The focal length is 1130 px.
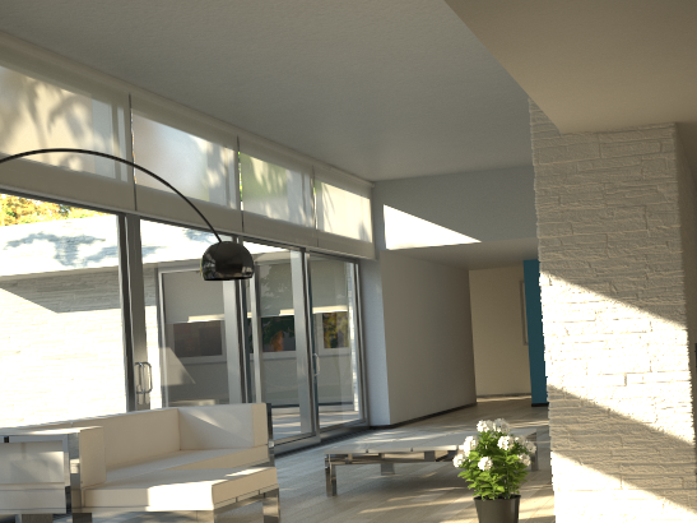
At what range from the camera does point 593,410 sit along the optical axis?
542cm

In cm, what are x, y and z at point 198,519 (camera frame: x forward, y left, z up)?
(524, 70, -120)

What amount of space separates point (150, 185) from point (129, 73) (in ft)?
2.96

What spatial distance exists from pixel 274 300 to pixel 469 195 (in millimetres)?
3412

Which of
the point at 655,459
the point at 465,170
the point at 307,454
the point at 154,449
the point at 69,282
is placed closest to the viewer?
the point at 655,459

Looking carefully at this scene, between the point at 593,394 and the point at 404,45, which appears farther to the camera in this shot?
the point at 404,45

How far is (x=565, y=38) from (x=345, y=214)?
9.24m

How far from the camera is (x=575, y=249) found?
18.0 feet

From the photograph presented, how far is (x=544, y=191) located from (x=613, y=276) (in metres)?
0.54

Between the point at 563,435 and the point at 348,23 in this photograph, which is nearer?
the point at 563,435

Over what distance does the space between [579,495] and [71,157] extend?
425cm

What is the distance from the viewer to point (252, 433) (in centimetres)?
734

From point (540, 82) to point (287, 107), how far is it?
5437mm

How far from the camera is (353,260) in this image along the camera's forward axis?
45.6 feet

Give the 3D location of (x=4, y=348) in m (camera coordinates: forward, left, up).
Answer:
(7.04, 2.10, -0.54)

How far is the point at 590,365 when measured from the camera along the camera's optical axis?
5.44m

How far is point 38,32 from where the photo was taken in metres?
7.27

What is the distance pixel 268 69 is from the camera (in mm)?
8412

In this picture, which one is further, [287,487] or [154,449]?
[287,487]

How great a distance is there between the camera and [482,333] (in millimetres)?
20857

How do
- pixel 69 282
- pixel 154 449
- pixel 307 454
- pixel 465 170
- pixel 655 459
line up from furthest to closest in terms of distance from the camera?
pixel 465 170, pixel 307 454, pixel 69 282, pixel 154 449, pixel 655 459

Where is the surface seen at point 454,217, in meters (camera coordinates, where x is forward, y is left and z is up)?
(13.66, -1.28, 0.53)

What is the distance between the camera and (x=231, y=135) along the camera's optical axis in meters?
10.3
